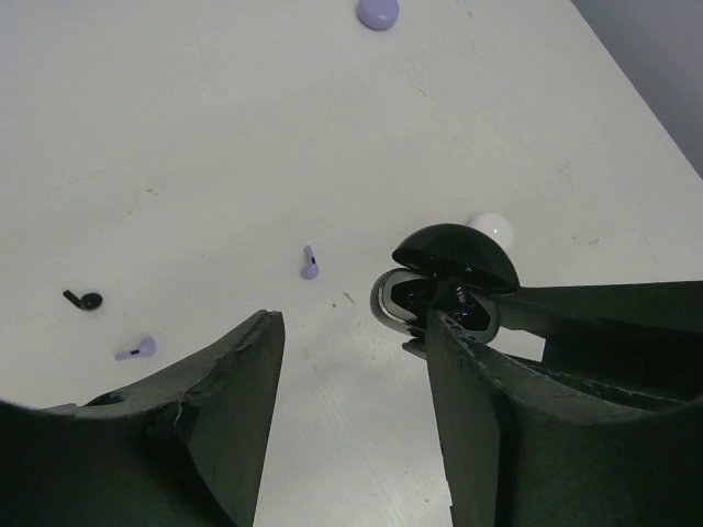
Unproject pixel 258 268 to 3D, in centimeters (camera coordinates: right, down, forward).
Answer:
(-8.8, 0.1, 40.7)

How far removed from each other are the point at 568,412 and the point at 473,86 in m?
0.529

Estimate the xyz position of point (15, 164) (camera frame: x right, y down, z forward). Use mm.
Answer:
(-311, -96, 394)

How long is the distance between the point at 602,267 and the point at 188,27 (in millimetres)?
531

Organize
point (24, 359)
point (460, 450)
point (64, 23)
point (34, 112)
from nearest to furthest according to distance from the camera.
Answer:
point (460, 450) < point (24, 359) < point (34, 112) < point (64, 23)

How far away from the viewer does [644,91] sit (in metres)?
0.586

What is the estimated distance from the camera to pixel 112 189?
0.404m

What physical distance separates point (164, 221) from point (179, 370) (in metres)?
0.350

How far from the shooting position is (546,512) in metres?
0.061

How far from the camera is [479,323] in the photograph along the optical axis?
161 millimetres

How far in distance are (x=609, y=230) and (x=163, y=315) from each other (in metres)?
0.486

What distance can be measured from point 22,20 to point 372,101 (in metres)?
0.369

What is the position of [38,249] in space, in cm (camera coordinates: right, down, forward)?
(-27.7, -1.6, 37.7)

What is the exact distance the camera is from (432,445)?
389mm

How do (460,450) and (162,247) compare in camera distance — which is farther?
(162,247)

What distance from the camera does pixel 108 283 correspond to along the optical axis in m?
0.379

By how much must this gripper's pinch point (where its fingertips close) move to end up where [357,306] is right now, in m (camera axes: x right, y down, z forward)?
(0.005, 0.019, 0.264)

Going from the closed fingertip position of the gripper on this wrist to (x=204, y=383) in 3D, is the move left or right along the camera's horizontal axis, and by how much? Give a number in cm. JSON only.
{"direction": "left", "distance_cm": 2.9}

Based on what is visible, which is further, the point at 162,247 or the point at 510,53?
the point at 510,53

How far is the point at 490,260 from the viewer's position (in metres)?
0.152

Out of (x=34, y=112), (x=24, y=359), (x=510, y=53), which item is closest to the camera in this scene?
(x=24, y=359)

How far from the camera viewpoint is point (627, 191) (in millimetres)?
516

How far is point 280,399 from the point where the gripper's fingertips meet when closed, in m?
0.255

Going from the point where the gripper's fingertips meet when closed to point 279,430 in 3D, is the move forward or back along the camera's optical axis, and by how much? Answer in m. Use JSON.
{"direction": "forward", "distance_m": 0.220}

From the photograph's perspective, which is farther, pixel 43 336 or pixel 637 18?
pixel 637 18

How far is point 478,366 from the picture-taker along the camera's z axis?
9.3 centimetres

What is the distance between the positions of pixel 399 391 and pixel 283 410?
0.348 feet
